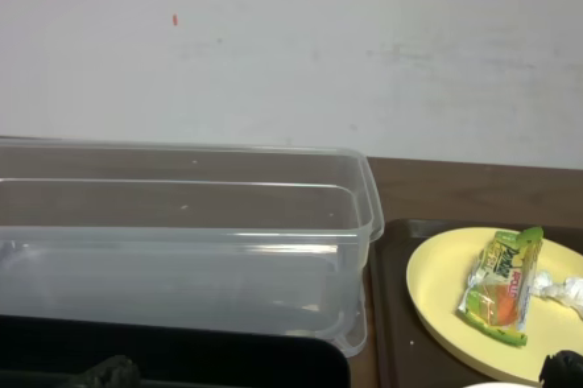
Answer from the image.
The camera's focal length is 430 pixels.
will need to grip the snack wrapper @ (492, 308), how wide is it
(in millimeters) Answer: 51 mm
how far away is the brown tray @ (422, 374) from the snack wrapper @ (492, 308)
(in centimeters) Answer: 8.9 cm
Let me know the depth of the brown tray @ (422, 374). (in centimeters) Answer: 29.6 cm
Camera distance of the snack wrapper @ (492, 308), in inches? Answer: 13.5 in
